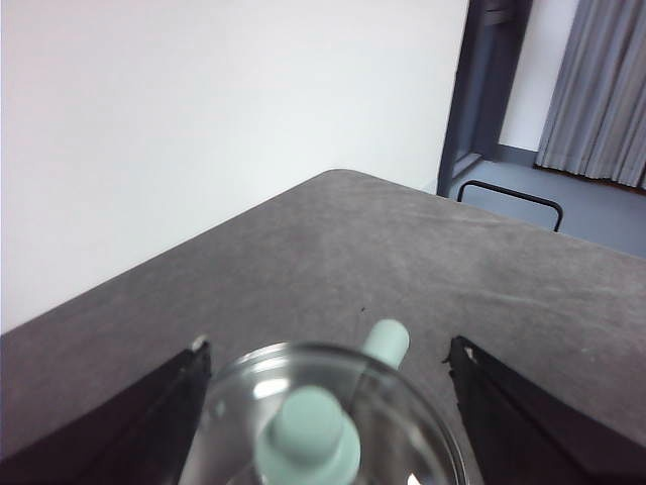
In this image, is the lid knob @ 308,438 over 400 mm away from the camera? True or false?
False.
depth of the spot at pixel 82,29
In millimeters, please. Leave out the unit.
458
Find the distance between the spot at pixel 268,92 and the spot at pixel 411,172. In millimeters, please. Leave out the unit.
672
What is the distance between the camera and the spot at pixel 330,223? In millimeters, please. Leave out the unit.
735
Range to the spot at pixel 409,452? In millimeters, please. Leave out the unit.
246
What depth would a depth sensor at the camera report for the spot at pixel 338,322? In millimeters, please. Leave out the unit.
534
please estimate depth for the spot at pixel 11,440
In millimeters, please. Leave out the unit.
386
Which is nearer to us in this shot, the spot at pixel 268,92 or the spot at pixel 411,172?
spot at pixel 268,92
